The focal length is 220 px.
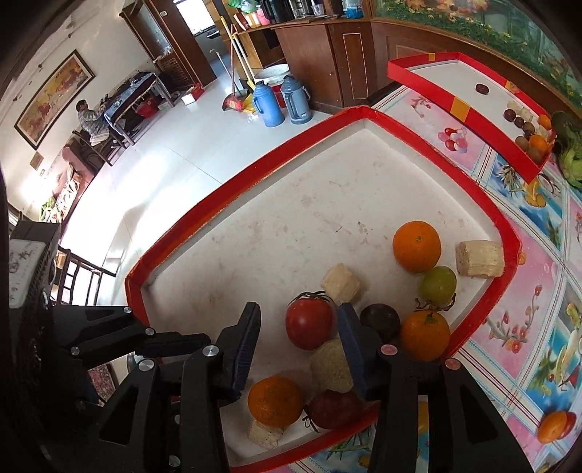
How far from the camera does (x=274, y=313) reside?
0.528ft

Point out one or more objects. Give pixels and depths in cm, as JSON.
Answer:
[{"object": "tomato", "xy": [309, 324], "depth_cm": 13.0}, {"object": "orange", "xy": [275, 400], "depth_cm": 11.3}]

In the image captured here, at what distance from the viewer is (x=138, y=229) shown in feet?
4.768

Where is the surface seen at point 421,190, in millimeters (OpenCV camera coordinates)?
(110, -53, 171)

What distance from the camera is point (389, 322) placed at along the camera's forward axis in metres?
0.123

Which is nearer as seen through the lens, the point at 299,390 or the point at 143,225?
the point at 299,390

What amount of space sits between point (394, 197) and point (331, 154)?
0.076 meters

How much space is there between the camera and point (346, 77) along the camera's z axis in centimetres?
104.5

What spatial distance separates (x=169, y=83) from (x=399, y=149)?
416.9 cm

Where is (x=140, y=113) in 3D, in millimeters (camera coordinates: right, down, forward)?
(-2605, -2287, 2523)

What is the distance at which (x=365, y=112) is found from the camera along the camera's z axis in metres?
0.188

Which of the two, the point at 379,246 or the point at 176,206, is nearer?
the point at 379,246

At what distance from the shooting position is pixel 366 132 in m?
0.206

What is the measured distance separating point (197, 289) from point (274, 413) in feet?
0.400

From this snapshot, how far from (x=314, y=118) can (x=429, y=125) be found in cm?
144.0

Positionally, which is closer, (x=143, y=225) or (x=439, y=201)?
(x=439, y=201)

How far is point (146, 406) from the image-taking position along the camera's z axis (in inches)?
1.72

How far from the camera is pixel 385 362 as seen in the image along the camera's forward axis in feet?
0.224
